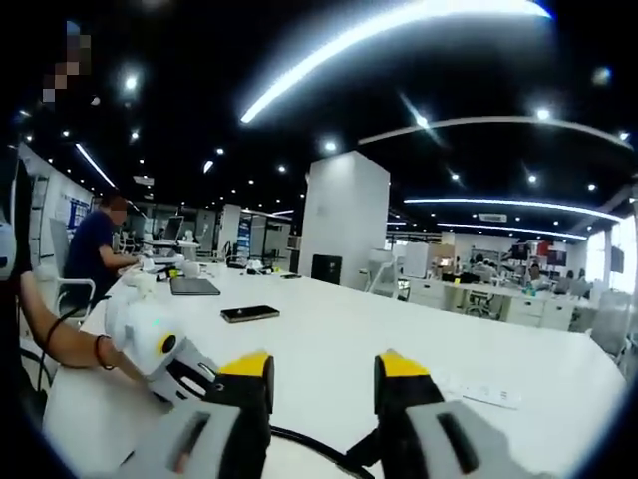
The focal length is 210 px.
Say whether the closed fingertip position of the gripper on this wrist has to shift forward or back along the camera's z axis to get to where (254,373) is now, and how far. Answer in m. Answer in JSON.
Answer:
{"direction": "back", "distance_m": 0.049}

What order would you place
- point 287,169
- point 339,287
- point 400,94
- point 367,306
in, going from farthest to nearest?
1. point 287,169
2. point 400,94
3. point 339,287
4. point 367,306

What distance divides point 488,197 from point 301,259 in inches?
165.06

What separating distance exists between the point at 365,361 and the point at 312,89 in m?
2.586

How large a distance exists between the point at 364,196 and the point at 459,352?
9.181ft

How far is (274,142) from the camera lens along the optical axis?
3064 millimetres

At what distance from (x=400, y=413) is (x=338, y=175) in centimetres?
320.4

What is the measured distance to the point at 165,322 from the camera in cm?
14.1

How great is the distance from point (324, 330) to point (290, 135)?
3131 millimetres

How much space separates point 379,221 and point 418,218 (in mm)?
2483

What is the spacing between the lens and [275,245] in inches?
201.13

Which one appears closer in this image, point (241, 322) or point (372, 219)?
point (241, 322)

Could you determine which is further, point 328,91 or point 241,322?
point 328,91

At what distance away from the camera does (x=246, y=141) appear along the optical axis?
301.8 centimetres

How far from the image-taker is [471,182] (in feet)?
10.504

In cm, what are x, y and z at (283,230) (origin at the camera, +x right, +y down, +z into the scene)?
(-94.2, -60.7, 513.5)

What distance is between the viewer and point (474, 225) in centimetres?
463.8

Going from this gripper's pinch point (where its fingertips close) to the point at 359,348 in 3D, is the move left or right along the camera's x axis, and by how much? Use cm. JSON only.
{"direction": "right", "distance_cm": 7.2}

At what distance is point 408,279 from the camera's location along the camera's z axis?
2.202m

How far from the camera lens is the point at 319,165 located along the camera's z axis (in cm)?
336.4

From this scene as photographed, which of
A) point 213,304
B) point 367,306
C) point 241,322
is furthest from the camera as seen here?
point 367,306

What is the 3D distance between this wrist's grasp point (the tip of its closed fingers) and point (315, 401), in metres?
0.186

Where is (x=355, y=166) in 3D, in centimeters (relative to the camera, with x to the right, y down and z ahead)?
(48.3, -126.3, 279.1)

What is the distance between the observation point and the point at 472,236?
4929 millimetres

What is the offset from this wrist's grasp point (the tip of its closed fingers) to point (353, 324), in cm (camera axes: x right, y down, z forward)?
(8.1, 14.8, 45.2)

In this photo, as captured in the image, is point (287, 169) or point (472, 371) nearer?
point (472, 371)

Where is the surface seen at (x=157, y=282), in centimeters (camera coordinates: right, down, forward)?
(-67.8, 11.7, 66.4)
